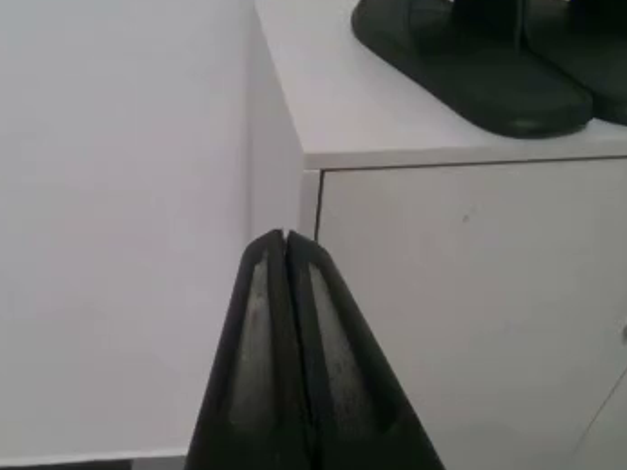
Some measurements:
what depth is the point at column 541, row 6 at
420 mm.

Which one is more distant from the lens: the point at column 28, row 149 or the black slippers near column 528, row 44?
The point at column 28, row 149.

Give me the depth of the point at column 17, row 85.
485 mm.

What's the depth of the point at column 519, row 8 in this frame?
371 mm.

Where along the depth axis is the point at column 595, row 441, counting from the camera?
494 mm.

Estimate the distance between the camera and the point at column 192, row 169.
561 mm.

